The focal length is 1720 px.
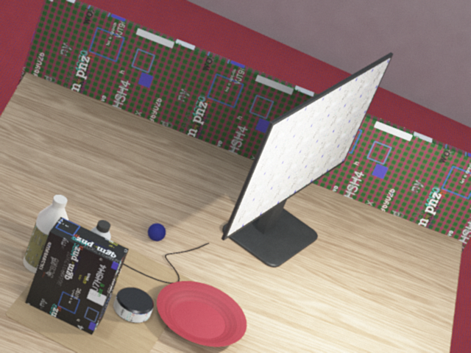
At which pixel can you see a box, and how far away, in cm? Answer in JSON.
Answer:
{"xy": [76, 275], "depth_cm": 359.5}

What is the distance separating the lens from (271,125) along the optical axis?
3703mm

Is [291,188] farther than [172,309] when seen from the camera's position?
Yes

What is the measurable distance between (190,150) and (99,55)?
0.330 m

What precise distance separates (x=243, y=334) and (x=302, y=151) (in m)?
0.471

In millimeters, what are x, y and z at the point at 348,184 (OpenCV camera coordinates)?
(289, 22, 4381)

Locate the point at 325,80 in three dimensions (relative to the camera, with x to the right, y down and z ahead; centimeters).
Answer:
(34.9, -37.2, 664.3)

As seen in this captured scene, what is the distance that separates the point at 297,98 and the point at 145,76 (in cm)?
38.9

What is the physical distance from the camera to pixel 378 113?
6577 mm

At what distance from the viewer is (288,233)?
4.174 m

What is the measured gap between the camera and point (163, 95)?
4338mm

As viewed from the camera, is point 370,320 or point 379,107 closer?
point 370,320

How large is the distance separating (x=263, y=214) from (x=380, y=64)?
18.10 inches

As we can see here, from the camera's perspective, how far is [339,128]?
13.490ft

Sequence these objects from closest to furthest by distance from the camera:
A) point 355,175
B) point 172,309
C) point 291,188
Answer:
1. point 172,309
2. point 291,188
3. point 355,175

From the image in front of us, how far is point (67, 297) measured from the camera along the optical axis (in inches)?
142.95

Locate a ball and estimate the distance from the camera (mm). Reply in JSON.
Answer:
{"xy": [157, 232], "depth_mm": 3966}

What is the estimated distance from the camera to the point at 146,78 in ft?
14.172

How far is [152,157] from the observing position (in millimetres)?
4257
